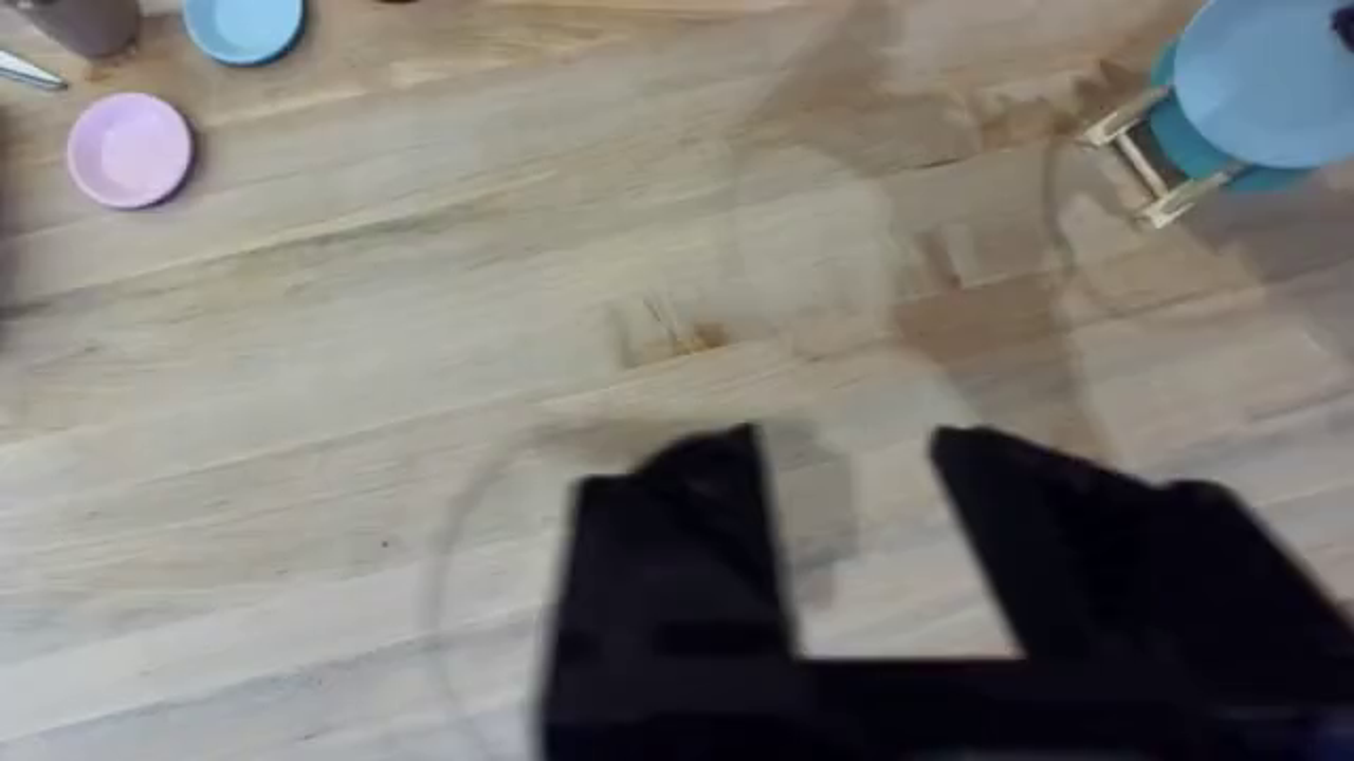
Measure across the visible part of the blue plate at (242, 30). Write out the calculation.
Real size ≈ 7.5 cm
Edges: (189, 32), (299, 32)
Size in the image = 299 − 189 = 110 px
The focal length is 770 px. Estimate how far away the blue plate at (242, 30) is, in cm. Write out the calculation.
Depth = focal length × real size / size in the image = 770 × 7.5 / 110 = 52.5 cm
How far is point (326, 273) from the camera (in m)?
0.520
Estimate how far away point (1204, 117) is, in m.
0.460
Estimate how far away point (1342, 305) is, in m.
0.535
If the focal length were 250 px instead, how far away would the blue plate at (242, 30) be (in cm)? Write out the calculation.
Depth = focal length × real size / size in the image = 250 × 7.5 / 110 = 17.0 cm
